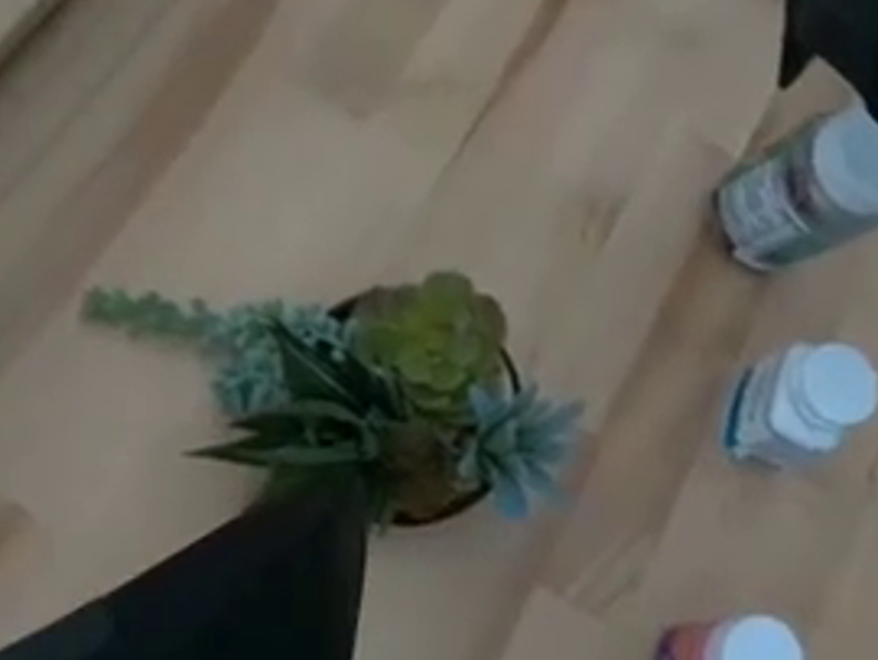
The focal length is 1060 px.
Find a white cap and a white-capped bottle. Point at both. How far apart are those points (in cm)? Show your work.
White cap: at (759, 642), depth ≈ 44.3 cm
White-capped bottle: at (801, 398), depth ≈ 48.5 cm
Gap across the image ≈ 10.4 cm
Depth gap = 48.5 - 44.3 = 4.2 cm
Distance = √(gap across the image² + depth gap²) = √(10.4² + 4.2²) = 11.2 cm
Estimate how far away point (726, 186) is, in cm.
57.2
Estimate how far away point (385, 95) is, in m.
0.552
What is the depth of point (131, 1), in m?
0.524
